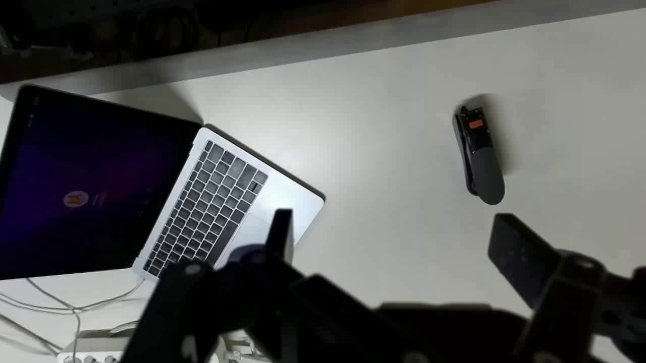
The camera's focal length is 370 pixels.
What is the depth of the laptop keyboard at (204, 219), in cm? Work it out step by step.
True size ~ 10.4 cm
Endpoints: (175, 204), (233, 234)
Apparent size = sqrt((233 - 175)**2 + (234 - 204)**2) = 65 px
Distance = focal length * true size / apparent size = 370 * 10.4 / 65 = 59.2 cm
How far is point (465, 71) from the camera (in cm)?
49.7
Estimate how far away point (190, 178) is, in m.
0.577
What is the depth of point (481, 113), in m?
0.474
